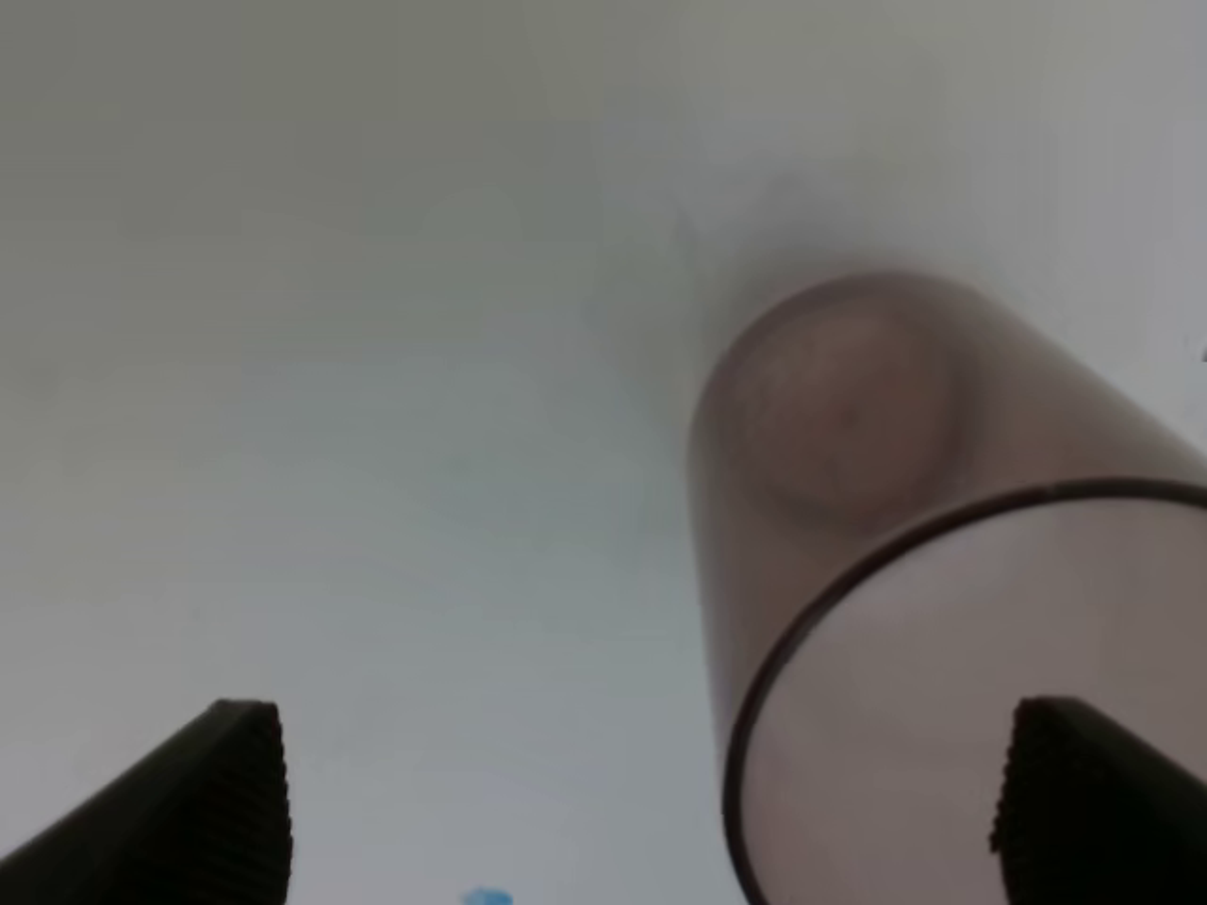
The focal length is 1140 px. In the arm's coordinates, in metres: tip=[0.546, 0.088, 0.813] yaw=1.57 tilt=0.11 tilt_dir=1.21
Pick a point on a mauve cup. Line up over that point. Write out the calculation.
Mauve cup: at (891, 460)
Going straight down, the gripper lands at: (583, 423)
Offset right in the picture ≈ 0.051 m
Offset up in the picture ≈ -0.003 m
Picture right, in the arm's axes = (cos(yaw), sin(yaw)) = (cos(1.57), sin(1.57)) = (0.001, 1.000)
Picture up, in the arm's axes = (-sin(yaw), cos(yaw)) = (-1.000, 0.001)
Move = offset right * picture right + offset up * picture up = 0.051 * (0.001, 1.000) + (-0.003) * (-1.000, 0.001) = (0.003, 0.051) m
New position = tip + move = (0.546, 0.088) + (0.003, 0.051) = (0.549, 0.139) m
Length of the move = sqrt(0.003^2 + 0.051^2) = 0.051 m
Lined up to begin with (within 0.02 m)? 0.051 >= 0.02, so no
